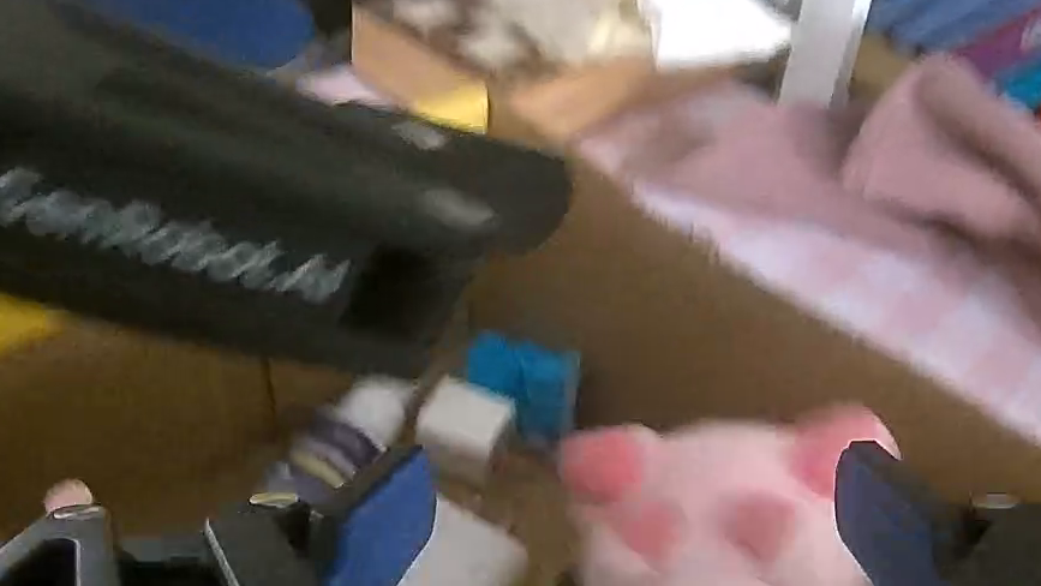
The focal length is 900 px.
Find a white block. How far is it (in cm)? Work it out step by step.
Location: (464, 423)
Endpoints: (443, 473), (478, 389)
Size in pixels = √((478 - 443)² + (473 - 389)²) = 91 px
Physical size ≈ 3.3 cm
Depth = focal length × physical size / size in pixels = 900 × 3.3 / 91 = 32.6 cm
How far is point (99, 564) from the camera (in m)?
0.070
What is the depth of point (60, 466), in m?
0.224
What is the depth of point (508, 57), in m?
0.487
